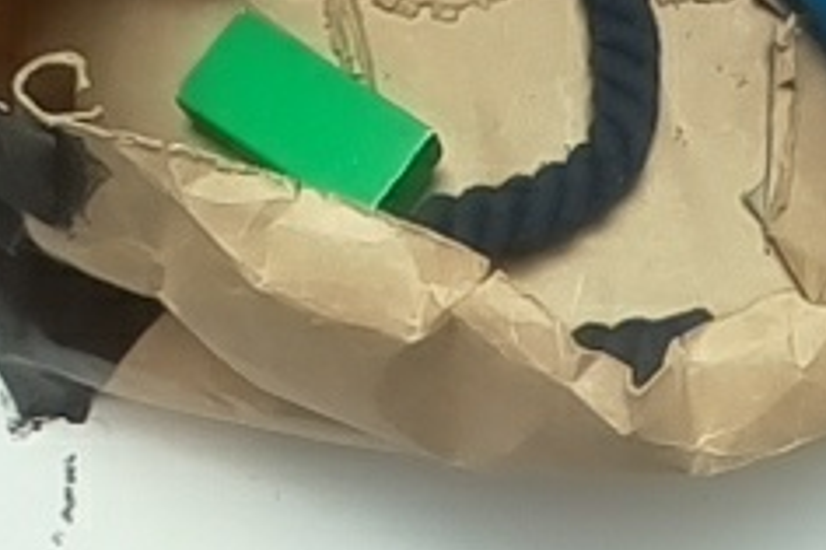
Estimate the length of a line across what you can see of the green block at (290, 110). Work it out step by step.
Physical size ≈ 6.4 cm
Edge pixels: (203, 57), (424, 191)
Size in pixels = √((424 - 203)² + (191 - 57)²) = 258 px
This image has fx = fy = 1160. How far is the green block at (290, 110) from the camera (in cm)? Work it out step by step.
Depth = focal length × physical size / size in pixels = 1160 × 6.4 / 258 = 28.8 cm
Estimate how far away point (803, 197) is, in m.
0.287
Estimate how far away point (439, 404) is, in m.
0.210
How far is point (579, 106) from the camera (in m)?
0.293
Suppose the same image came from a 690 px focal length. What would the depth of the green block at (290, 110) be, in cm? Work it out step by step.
Depth = focal length × physical size / size in pixels = 690 × 6.4 / 258 = 17.1 cm
